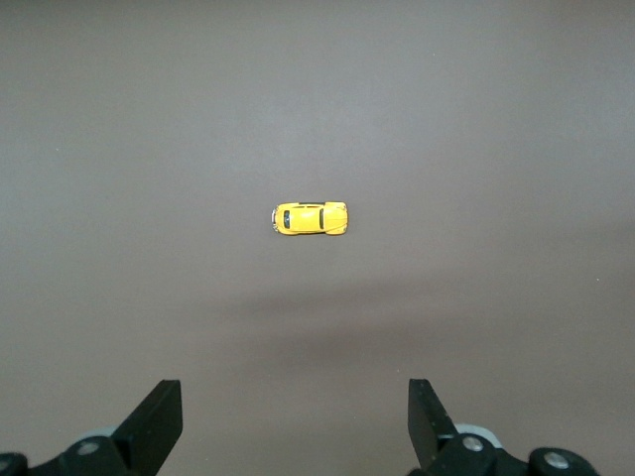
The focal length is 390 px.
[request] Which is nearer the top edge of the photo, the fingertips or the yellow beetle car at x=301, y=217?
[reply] the yellow beetle car at x=301, y=217
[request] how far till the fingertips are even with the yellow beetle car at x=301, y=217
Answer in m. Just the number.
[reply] 0.387
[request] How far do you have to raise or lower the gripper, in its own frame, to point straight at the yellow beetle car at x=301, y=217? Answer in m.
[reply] 0.063 up
